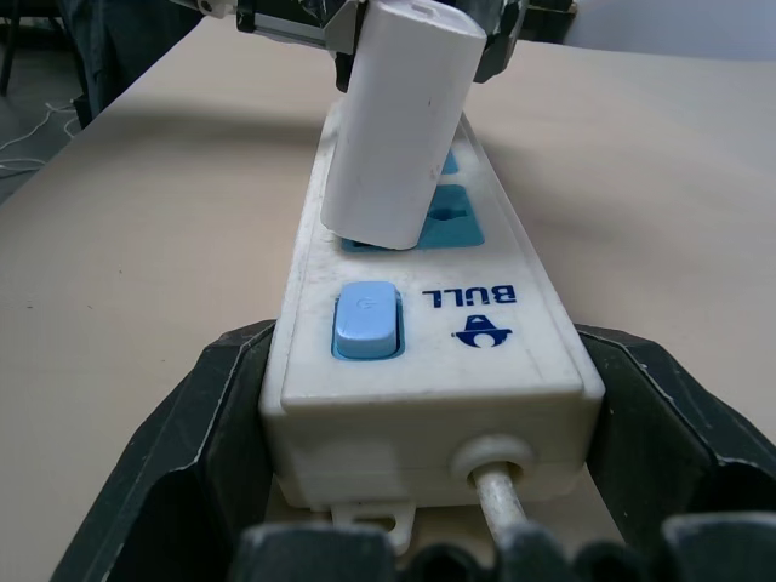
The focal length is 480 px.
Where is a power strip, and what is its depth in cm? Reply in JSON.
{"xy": [423, 327], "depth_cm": 8.5}
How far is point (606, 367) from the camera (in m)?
0.078
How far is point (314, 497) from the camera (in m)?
0.085
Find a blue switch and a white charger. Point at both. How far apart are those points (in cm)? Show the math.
Blue switch: at (364, 323), depth ≈ 8.1 cm
White charger: at (395, 121), depth ≈ 8.9 cm
Offset across the image ≈ 3.7 cm
Depth offset = 8.9 − 8.1 = 0.8 cm
Distance = √(offset across the image² + depth offset²) = √(3.7² + 0.8²) = 3.8 cm
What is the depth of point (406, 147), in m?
0.092
